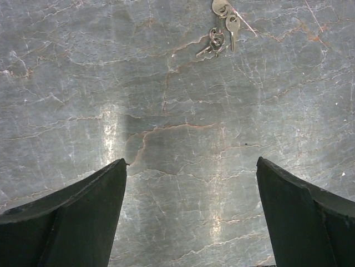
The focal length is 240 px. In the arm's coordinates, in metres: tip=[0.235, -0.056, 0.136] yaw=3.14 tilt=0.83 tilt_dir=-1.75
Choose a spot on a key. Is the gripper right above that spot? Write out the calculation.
Key: pixel (233, 23)
Where the gripper would land: (172, 143)
Offset right in the image ~ 0.070 m
Offset up in the image ~ 0.135 m
Image right, in the arm's axes = (cos(yaw), sin(yaw)) = (cos(3.14), sin(3.14)) = (-1.000, 0.002)
Image up, in the arm's axes = (-sin(yaw), cos(yaw)) = (-0.002, -1.000)
Move = offset right * image right + offset up * image up = 0.070 * (-1.000, 0.002) + 0.135 * (-0.002, -1.000) = (-0.070, -0.135) m
New position = tip + move = (0.235, -0.056) + (-0.070, -0.135) = (0.165, -0.191) m
Length of the move = sqrt((-0.070)**2 + (-0.135)**2) = 0.152 m
Lined up (within 0.02 m)? 0.152 >= 0.02, so no
